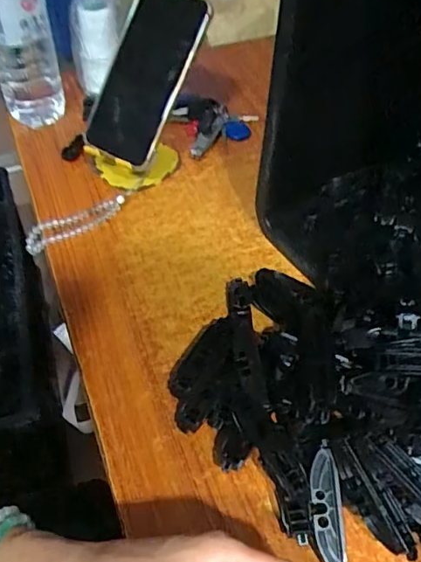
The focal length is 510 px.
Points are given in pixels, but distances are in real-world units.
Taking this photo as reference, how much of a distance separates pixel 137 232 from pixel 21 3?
0.932ft

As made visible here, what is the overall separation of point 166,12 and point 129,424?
383 mm

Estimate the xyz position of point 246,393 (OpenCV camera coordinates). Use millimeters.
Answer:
(26, 84, 377)

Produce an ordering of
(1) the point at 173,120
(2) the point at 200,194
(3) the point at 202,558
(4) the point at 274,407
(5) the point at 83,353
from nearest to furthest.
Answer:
(3) the point at 202,558, (4) the point at 274,407, (5) the point at 83,353, (2) the point at 200,194, (1) the point at 173,120

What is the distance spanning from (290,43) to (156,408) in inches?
11.60

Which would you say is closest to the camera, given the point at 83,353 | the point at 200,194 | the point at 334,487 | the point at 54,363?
the point at 334,487

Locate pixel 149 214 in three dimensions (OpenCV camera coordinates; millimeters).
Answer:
(-64, -69, 538)

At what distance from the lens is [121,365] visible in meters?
0.417

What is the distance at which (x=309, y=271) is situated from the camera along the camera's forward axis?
0.476 meters

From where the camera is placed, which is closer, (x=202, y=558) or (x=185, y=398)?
(x=202, y=558)

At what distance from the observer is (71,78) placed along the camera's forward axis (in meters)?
0.680

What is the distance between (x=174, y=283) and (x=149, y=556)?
0.262 metres

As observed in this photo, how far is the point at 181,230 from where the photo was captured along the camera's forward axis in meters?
0.520

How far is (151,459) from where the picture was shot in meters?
0.363

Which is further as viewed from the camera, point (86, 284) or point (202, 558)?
point (86, 284)

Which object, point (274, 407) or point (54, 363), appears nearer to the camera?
point (274, 407)

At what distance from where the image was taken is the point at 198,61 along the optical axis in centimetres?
70.9

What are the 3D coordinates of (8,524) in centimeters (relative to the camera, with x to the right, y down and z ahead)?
(-12.3, 14.8, 29.5)

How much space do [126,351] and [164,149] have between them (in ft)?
0.906

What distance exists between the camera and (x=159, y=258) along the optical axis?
1.622ft

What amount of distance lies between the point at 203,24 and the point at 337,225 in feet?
0.771

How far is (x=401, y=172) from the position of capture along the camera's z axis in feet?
1.733

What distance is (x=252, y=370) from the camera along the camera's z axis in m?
0.383
